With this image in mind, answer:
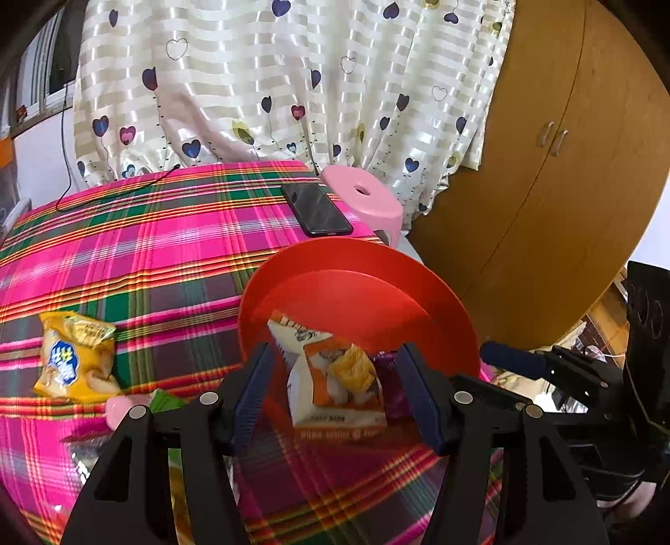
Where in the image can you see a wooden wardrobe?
(544, 168)

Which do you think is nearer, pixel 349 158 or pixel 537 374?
pixel 537 374

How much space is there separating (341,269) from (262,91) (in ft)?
1.646

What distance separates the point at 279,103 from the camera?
533 millimetres

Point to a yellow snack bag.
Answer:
(76,356)

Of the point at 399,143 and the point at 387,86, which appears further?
the point at 399,143

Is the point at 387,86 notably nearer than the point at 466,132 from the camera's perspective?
Yes

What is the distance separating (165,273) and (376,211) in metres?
0.473

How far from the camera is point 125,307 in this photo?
0.678 feet

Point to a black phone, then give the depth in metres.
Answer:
(316, 208), 0.406 metres

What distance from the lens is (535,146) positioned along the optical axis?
540 millimetres

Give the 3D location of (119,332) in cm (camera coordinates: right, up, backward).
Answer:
(-21.2, -5.0, -18.6)

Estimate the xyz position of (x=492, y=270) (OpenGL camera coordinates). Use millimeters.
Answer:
(577, 40, -805)

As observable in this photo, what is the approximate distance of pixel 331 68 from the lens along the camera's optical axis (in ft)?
1.655

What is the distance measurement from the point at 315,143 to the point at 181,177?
40.4 centimetres

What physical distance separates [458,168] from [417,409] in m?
0.989

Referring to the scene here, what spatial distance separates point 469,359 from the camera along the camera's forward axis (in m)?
0.211

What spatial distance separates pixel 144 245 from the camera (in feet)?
0.895

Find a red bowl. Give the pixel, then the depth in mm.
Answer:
(360, 273), 312 mm

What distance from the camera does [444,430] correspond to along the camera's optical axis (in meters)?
0.064

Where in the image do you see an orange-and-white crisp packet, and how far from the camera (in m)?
(335,377), 0.146 m

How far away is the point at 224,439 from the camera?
0.196 ft
